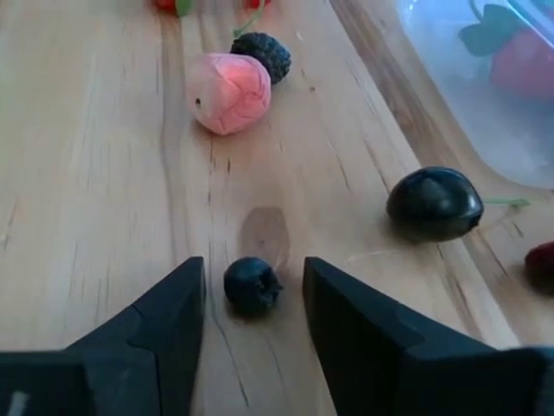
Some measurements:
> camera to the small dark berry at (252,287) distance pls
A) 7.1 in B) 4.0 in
B) 4.0 in
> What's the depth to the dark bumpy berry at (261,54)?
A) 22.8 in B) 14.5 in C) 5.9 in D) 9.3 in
C) 5.9 in
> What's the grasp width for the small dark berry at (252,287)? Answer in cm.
1.5 cm
